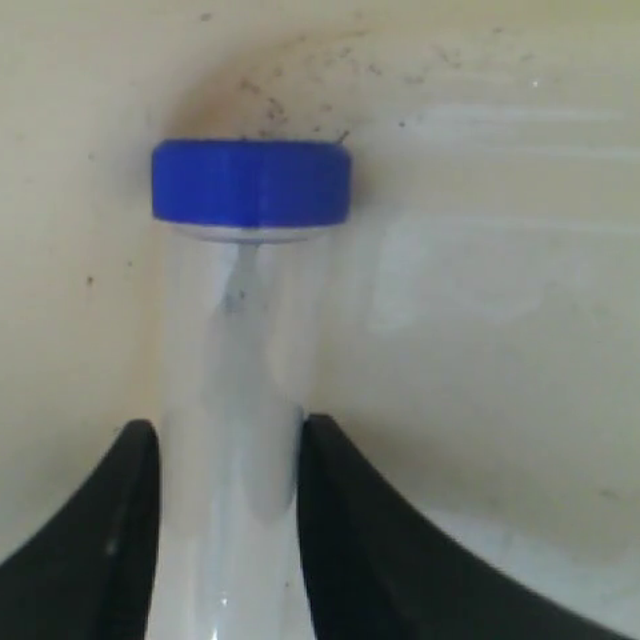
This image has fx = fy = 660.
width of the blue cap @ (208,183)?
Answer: 1.2 centimetres
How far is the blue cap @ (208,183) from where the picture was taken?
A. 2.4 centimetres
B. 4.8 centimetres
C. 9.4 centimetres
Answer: C
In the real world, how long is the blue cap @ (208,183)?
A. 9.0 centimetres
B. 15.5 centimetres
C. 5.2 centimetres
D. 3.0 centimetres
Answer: D
